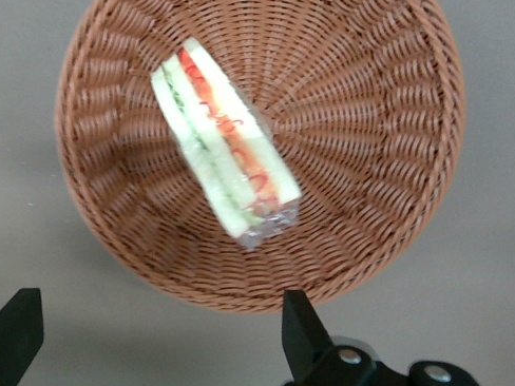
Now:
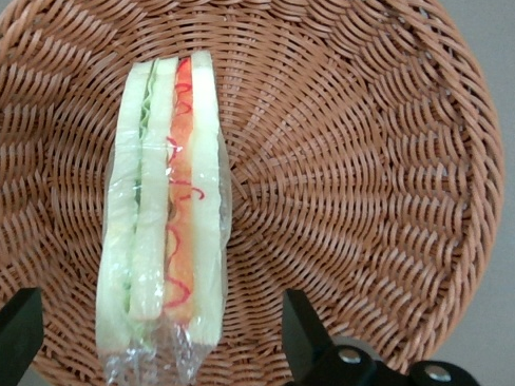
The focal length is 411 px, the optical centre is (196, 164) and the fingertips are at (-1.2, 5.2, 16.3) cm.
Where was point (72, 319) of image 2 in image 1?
[210, 264]
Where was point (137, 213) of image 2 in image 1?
[209, 154]
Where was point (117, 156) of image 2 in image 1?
[176, 132]
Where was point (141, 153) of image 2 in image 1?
[190, 121]
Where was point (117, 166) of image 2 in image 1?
[180, 137]
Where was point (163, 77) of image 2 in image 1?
[174, 71]
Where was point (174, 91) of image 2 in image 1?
[186, 74]
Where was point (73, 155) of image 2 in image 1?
[146, 159]
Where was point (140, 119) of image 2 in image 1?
[176, 103]
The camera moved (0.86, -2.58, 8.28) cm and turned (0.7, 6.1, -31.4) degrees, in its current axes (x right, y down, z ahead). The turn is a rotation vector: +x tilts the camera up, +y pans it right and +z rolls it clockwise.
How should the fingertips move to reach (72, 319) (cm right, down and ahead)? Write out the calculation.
Same point in image 1: (210, 264)
Lens distortion: small
Without the rotation = (210, 264) rotated by (-0.7, -6.1, 31.4) degrees = (112, 251)
Shift in y = 251 - 319 = -68 px
Pixels from centre = 251 - 164 = 87 px
Depth = (focal length * move down - pixels from centre * move ahead) / shift = (411 * (-2.58) - 87 * 8.28) / (-68) = (-1060.38 - 720.36) / (-68) = -1780.74 / (-68) = 26.2 cm
Right of the camera = (x - centre x) * depth / focal length = (72 - 196) * 26.2 / 411 = -7.9 cm
Down from the camera = (y - centre y) * depth / focal length = (319 - 164) * 26.2 / 411 = 9.9 cm
From the fingertips = (right, down, depth) - fingertips = (-7.9, 9.9, 26.2) - (-1.2, 5.2, 16.3) = (-6.7, 4.7, 9.9) cm
Between the fingers? no
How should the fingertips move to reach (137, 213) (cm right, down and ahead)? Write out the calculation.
Same point in image 1: (209, 154)
Lens distortion: small
Without the rotation = (209, 154) rotated by (-0.7, -6.1, 31.4) degrees = (169, 155)
Shift in y = 155 - 213 = -58 px
Pixels from centre = 155 - 164 = -9 px
Depth = (focal length * move down - pixels from centre * move ahead) / shift = (411 * (-2.58) - (-9) * 8.28) / (-58) = (-1060.38 - (-74.52)) / (-58) = -985.86 / (-58) = 17.0 cm
Right of the camera = (x - centre x) * depth / focal length = (137 - 196) * 17.0 / 411 = -2.4 cm
Down from the camera = (y - centre y) * depth / focal length = (213 - 164) * 17.0 / 411 = 2.0 cm
From the fingertips = (right, down, depth) - fingertips = (-2.4, 2.0, 17.0) - (-1.2, 5.2, 16.3) = (-1.2, -3.2, 0.7) cm
Between the fingers? no
